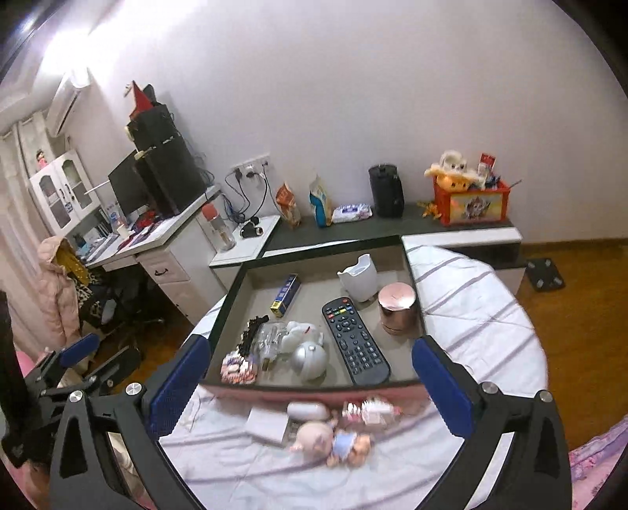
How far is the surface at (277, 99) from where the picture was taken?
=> ~0.907 m
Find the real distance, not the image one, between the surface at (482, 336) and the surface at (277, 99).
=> ~1.151 m
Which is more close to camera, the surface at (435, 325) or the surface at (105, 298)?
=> the surface at (435, 325)
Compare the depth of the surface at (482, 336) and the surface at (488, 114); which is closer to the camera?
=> the surface at (482, 336)
